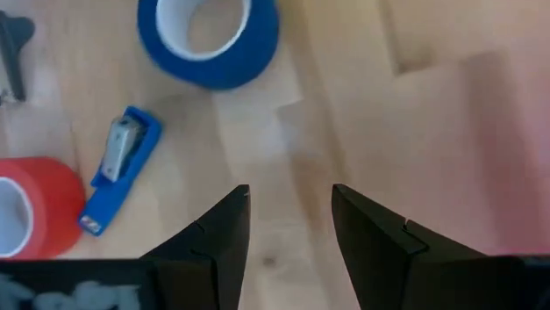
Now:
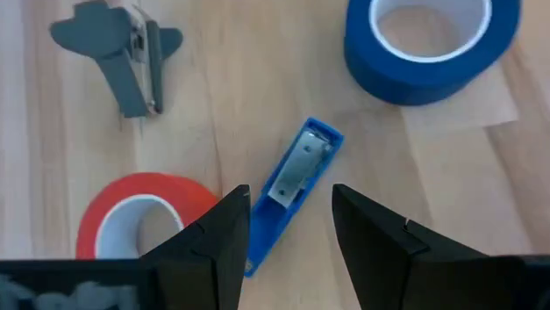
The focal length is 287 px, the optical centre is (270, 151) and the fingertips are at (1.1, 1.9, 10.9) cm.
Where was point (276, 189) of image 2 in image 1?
[105, 167]
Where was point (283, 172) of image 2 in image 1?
[107, 154]
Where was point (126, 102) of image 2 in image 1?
out of view
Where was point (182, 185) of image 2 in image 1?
[37, 165]
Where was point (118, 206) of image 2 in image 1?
out of view
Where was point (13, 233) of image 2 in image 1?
out of view
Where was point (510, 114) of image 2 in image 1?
[296, 95]
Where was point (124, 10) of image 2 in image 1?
out of view
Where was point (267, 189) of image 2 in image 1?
[100, 168]
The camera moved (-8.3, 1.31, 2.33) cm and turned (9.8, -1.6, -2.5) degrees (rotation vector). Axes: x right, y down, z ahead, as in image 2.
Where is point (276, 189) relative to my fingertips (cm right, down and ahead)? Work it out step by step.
Match in image 1: (105, 167)
Lens distortion: small
Without the rotation = (105, 167) rotated by (-9.8, 1.6, 2.5) degrees = (110, 209)
Disparity in x = 110 - 276 = -166 px
Pixels from centre = 110 - 270 = -160 px
Depth = (focal length · move right - pixels from centre · move ahead) / disparity = (287 · (-8.3) - (-160) · 2.33) / (-166) = (-2382.1 - (-372.8)) / (-166) = -2009.3 / (-166) = 12.1 cm
Right of the camera = (x - centre x) · depth / focal length = (276 - 270) · 12.1 / 287 = 0.3 cm
Down from the camera = (y - centre y) · depth / focal length = (189 - 151) · 12.1 / 287 = 1.6 cm
Offset = (right, down, depth) - fingertips = (0.3, 1.6, 12.1) - (1.1, 1.9, 10.9) = (-0.8, -0.3, 1.2) cm
Would the fingertips close on that exact spot? maybe
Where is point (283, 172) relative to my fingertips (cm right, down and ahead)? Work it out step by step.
Match in image 1: (107, 154)
Lens distortion: small
Without the rotation = (107, 154) rotated by (-9.8, 1.6, 2.5) degrees = (114, 196)
Disparity in x = 114 - 283 = -169 px
Pixels from centre = 114 - 270 = -156 px
Depth = (focal length · move right - pixels from centre · move ahead) / disparity = (287 · (-8.3) - (-156) · 2.33) / (-169) = (-2382.1 - (-363.48)) / (-169) = -2018.62 / (-169) = 11.9 cm
Right of the camera = (x - centre x) · depth / focal length = (283 - 270) · 11.9 / 287 = 0.5 cm
Down from the camera = (y - centre y) · depth / focal length = (172 - 151) · 11.9 / 287 = 0.9 cm
Offset = (right, down, depth) - fingertips = (0.5, 0.9, 11.9) - (1.1, 1.9, 10.9) = (-0.6, -1.0, 1.0) cm
Would the fingertips close on that exact spot? maybe
